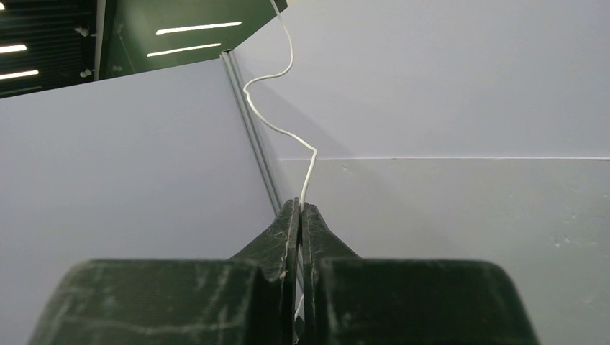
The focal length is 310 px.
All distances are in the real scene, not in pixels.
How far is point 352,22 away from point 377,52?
0.078m

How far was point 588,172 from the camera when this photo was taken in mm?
365

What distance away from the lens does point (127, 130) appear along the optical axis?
791mm

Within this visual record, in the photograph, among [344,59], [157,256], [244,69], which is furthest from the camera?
[244,69]

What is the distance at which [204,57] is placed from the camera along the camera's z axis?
2.610 m

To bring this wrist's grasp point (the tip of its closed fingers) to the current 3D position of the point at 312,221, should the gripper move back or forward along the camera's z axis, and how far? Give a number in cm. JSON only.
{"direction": "back", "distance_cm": 3.6}

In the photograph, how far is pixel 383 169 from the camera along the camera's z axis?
2.067 feet

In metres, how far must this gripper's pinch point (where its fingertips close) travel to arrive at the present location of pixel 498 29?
0.399

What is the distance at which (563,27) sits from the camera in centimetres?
34.3

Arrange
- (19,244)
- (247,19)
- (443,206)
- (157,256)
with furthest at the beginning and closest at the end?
(247,19) > (157,256) > (19,244) > (443,206)

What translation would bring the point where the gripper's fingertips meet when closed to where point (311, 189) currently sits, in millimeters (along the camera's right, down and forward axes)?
(17, 27, 712)

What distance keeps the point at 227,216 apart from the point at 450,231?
632 mm

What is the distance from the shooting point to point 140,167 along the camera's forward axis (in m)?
0.808

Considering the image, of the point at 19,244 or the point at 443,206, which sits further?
the point at 19,244

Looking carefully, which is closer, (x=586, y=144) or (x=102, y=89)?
(x=586, y=144)

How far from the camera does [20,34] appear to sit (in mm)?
3142

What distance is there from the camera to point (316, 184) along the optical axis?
0.831 meters

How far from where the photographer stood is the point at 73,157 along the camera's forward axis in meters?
0.728

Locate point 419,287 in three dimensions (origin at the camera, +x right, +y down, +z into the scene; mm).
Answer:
(12, 12, 33)

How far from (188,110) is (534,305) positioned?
88.0cm

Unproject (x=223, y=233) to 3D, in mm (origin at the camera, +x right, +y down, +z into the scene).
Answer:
(-251, 180, 935)

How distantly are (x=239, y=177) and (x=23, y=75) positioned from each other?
3673 mm

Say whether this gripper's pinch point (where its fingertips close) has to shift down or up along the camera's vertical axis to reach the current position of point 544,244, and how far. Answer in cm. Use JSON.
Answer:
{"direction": "down", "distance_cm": 8.3}

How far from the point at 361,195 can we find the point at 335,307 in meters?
0.685

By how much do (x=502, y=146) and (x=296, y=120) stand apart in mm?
497

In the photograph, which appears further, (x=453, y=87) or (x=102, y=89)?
(x=102, y=89)

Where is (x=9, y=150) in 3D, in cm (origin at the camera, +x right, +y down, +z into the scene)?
(-64.3, -5.0, 66.7)
